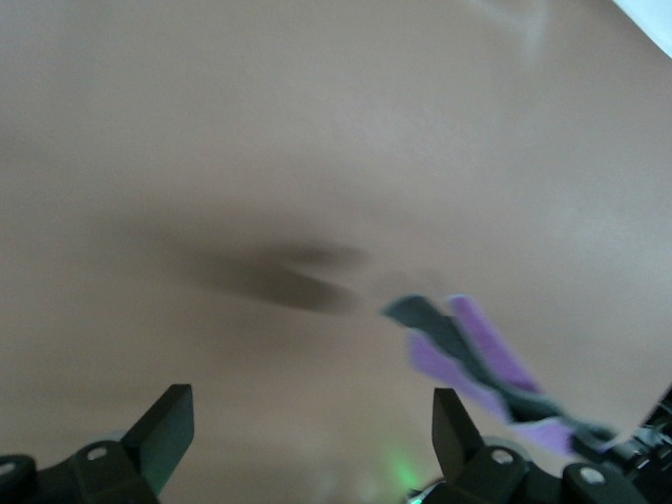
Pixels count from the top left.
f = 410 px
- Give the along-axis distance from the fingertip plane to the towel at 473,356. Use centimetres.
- 26.7 centimetres forward.
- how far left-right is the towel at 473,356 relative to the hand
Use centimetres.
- Roughly 15.3 centimetres right.
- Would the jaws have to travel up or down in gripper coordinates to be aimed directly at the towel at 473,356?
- Move down.
